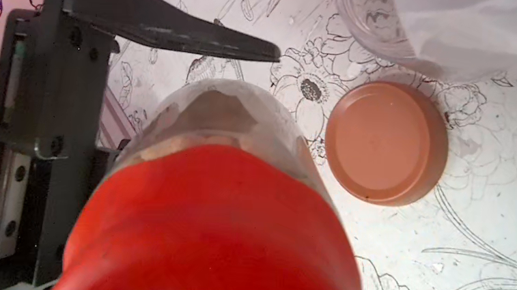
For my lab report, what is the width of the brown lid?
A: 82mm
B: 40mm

A: 82mm

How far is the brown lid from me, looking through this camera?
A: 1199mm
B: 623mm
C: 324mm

C: 324mm

